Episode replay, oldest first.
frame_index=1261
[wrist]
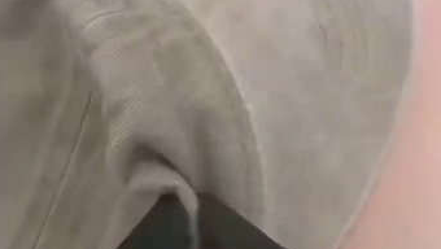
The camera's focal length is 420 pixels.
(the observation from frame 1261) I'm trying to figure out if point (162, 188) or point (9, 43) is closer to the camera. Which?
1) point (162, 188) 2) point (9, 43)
1)
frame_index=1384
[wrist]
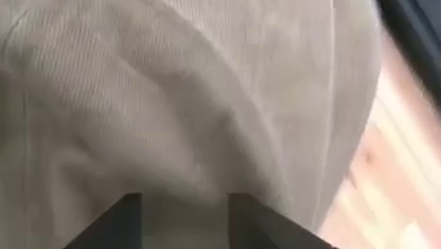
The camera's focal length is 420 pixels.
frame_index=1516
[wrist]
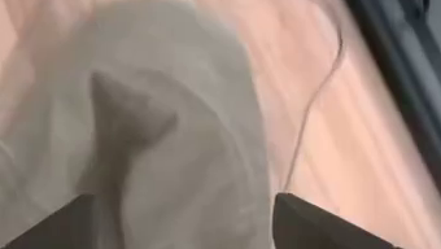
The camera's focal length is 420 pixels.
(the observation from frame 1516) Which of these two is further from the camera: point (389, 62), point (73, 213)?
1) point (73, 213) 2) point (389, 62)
2)
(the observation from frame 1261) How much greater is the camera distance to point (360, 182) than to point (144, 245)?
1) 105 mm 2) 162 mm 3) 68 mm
3)
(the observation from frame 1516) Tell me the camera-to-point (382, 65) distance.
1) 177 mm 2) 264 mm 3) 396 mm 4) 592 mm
3)
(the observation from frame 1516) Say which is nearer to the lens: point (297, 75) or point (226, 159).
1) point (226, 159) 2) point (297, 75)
1)
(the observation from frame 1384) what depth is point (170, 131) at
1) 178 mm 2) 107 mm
2)
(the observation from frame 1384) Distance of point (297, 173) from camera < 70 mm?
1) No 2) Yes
1)
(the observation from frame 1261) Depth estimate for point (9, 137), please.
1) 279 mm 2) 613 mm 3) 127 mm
3)
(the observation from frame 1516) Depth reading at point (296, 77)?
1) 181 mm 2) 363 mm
2)
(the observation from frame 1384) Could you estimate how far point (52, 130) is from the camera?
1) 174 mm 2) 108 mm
2)
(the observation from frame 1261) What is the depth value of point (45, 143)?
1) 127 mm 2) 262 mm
1)
